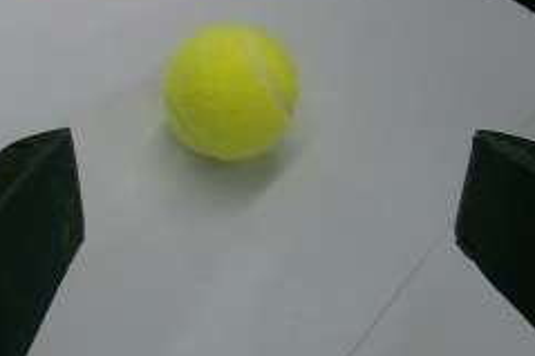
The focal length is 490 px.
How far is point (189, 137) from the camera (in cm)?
23.4
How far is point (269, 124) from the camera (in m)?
0.23
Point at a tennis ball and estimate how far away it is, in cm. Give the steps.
Location: (231, 81)
Edge pixels: (230, 25), (230, 160)
Apparent size = 160 - 25 = 135 px
Real size ~ 6.2 cm
Depth = focal length * real size / apparent size = 490 * 6.2 / 135 = 22.5 cm
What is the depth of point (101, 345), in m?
0.20
